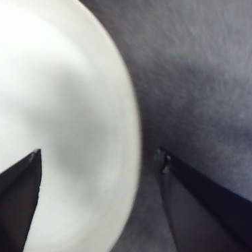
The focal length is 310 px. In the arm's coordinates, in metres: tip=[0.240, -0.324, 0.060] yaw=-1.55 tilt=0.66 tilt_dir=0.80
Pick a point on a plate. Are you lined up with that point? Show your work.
Plate: pixel (1, 104)
Where the gripper would land, going straight down: (127, 152)
Error right in the picture ~ -0.097 m
Error up in the picture ~ 0.030 m
Picture right, in the arm's axes = (cos(yaw), sin(yaw)) = (cos(-1.55), sin(-1.55)) = (0.021, -1.000)
Picture up, in the arm's axes = (-sin(yaw), cos(yaw)) = (1.000, 0.021)
Move = error right * picture right + error up * picture up = -0.097 * (0.021, -1.000) + 0.030 * (1.000, 0.021) = (0.028, 0.098) m
Goal = tip + move = (0.240, -0.324) + (0.028, 0.098) = (0.268, -0.226) m
Length of the move = sqrt(0.028**2 + 0.098**2) = 0.102 m
Lined up (within 0.02 m)? 0.102 >= 0.02, so no
